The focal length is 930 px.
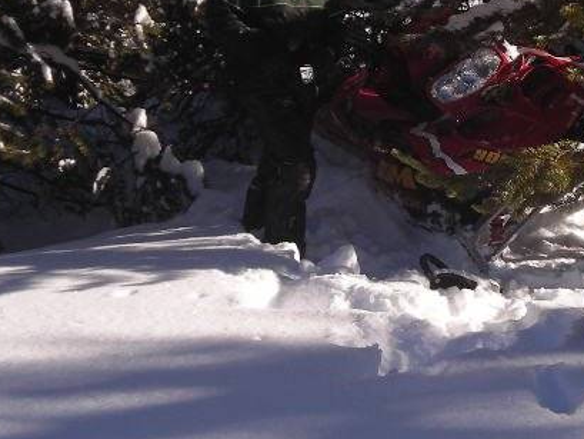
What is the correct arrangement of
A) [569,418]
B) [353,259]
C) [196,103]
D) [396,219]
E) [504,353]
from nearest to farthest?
[569,418]
[504,353]
[353,259]
[396,219]
[196,103]

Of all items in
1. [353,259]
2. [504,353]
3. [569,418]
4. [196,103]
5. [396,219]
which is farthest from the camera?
[196,103]

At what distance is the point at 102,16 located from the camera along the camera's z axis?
7575 mm

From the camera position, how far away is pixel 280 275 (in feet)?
16.5

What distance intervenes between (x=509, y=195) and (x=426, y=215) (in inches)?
67.7

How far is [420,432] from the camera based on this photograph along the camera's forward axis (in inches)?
122

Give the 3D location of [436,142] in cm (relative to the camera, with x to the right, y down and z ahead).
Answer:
(92, -49, 588)

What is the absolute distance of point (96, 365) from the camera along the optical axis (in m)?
3.91

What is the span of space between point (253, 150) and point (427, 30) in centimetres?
453

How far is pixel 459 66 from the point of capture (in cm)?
594

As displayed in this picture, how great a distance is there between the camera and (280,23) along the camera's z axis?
5960 mm

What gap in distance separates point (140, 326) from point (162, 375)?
578 millimetres

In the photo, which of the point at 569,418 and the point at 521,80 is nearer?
the point at 569,418

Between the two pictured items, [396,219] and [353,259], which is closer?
[353,259]

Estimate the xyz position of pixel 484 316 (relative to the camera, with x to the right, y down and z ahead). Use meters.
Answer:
(0.91, 0.46, 4.39)

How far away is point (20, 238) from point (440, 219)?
17.0 ft

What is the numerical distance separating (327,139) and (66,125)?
6.98 ft

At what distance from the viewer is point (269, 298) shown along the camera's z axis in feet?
15.3

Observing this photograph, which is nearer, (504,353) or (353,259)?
(504,353)

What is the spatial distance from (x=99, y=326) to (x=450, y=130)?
8.57 feet

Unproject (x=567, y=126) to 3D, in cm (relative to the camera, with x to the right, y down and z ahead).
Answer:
(172, -57, 563)

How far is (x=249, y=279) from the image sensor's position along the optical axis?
4.87 meters

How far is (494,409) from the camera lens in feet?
10.4
